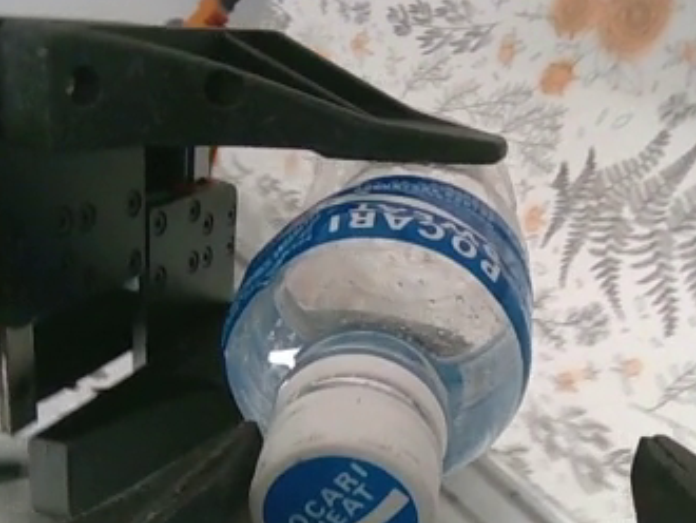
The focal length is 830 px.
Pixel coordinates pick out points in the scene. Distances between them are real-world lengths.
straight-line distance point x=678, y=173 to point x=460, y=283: 29 centimeters
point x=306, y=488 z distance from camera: 12 centimeters
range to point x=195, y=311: 25 centimeters
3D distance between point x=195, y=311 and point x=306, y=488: 13 centimeters
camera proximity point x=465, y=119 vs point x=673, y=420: point x=673, y=420
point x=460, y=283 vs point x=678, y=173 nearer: point x=460, y=283
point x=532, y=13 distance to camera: 50 centimeters
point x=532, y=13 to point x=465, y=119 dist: 7 centimeters
